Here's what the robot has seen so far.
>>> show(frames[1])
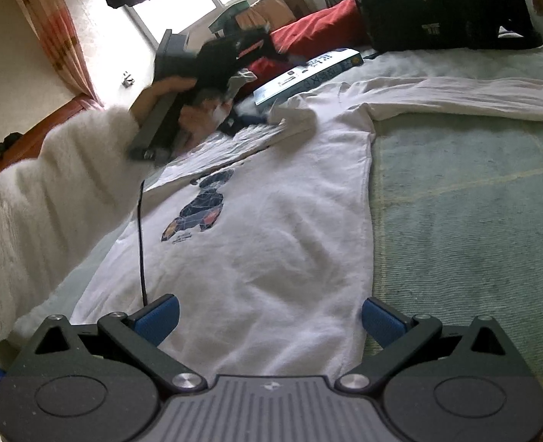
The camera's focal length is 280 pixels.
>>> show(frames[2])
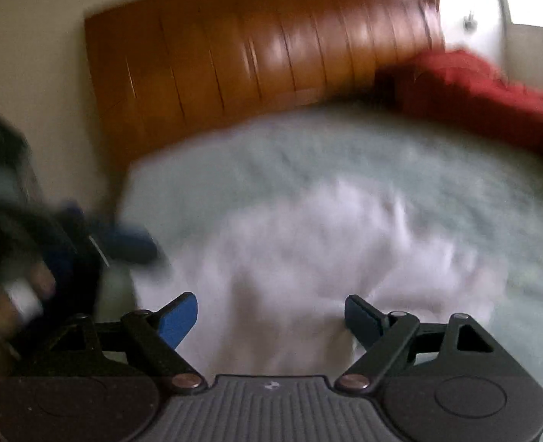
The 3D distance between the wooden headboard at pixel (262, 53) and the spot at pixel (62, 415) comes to 0.973 metres.
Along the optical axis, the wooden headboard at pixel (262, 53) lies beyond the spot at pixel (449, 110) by 0.227 metres.
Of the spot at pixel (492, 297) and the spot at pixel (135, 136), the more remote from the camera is the spot at pixel (135, 136).
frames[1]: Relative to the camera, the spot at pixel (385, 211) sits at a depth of 0.199 metres.
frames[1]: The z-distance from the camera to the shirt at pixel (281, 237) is 0.229 metres.
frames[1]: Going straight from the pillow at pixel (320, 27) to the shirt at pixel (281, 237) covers 0.769 metres.
